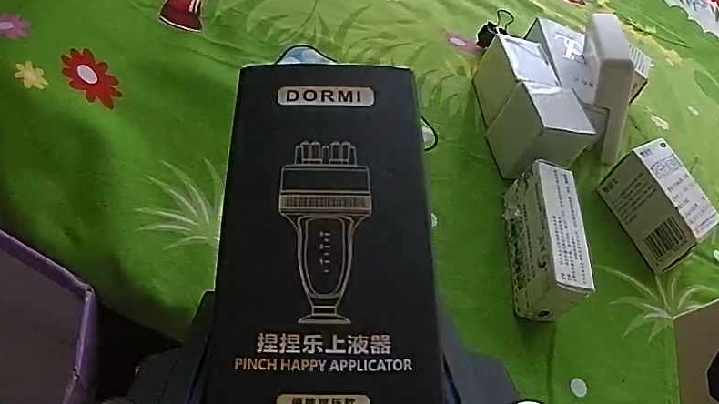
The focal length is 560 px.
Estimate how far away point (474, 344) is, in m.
0.234
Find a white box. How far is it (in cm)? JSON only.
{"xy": [544, 214], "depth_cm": 24.8}
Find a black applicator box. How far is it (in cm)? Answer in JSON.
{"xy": [327, 382], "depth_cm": 8.3}
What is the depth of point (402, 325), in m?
0.088
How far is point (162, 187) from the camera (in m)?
0.239
